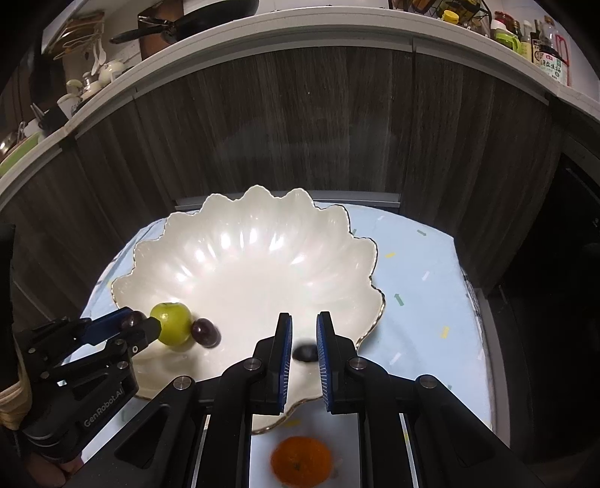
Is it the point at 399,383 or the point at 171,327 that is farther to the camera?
the point at 171,327

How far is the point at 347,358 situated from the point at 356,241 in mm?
154

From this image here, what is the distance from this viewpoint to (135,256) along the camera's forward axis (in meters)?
0.23

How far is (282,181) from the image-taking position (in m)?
0.48

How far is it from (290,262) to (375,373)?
0.22 m

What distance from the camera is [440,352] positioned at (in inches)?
7.24

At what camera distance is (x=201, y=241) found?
0.29 meters

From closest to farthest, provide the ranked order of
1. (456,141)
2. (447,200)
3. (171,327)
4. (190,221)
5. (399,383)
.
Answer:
(399,383) → (171,327) → (190,221) → (456,141) → (447,200)

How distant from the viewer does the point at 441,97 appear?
0.935 ft

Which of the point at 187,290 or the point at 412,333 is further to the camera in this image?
the point at 187,290

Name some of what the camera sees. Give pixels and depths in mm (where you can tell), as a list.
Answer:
- pale blue patterned tabletop (420, 270): 254 mm
- orange mandarin (302, 460)
- blurry dark fruit (303, 353): 197 mm

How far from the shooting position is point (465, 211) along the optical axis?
1.476 ft

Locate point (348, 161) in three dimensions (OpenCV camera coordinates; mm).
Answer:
(89, -193, 429)

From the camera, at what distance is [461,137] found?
12.96 inches

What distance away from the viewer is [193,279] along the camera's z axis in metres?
0.28

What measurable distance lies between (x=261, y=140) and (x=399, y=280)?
0.36 metres

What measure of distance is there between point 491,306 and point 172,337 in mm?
849

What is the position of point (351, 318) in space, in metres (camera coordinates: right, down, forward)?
(0.041, 0.051, 0.189)
